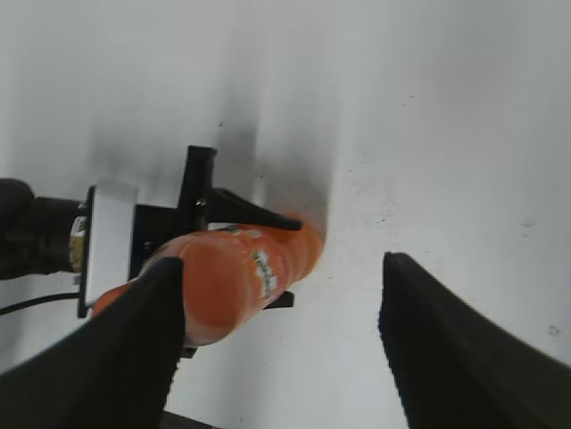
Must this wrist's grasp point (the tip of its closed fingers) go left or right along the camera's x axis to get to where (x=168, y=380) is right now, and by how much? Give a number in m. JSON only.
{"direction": "left", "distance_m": 0.028}

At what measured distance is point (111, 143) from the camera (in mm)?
459

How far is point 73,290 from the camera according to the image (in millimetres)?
480

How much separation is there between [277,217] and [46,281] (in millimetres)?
316

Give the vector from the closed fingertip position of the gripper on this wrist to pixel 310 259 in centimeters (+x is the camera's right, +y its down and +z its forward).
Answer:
(2.0, 2.6, 24.4)

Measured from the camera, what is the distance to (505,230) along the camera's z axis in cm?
35.0

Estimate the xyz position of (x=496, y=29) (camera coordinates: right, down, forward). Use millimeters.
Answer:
(163, -132, 345)

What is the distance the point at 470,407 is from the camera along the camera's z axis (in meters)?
0.069

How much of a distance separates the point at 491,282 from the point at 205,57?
32.3 centimetres

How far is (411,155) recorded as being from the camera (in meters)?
0.369

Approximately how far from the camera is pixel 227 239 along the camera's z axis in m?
0.246

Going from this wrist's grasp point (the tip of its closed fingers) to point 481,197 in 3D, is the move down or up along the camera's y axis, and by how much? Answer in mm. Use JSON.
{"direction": "up", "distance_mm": 26}

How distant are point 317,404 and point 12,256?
28.1 cm

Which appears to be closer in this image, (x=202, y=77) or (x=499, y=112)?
(x=499, y=112)

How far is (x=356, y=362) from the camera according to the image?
39.0 centimetres

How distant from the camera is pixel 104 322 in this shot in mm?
85

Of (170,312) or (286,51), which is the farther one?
(286,51)

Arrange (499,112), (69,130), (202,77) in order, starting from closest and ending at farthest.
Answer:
(499,112)
(202,77)
(69,130)

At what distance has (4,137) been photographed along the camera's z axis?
503 millimetres

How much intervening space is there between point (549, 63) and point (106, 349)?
369mm

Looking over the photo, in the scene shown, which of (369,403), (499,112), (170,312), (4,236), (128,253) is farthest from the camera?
(369,403)

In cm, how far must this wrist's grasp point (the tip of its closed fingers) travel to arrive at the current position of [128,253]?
15.3

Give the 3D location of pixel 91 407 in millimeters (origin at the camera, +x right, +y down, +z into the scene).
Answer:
(-29, 31, 66)

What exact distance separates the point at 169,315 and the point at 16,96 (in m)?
0.497

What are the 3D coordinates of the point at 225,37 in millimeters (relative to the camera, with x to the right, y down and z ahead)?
(-59, -152, 415)

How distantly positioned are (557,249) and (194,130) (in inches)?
12.98

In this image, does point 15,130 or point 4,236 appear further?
point 15,130
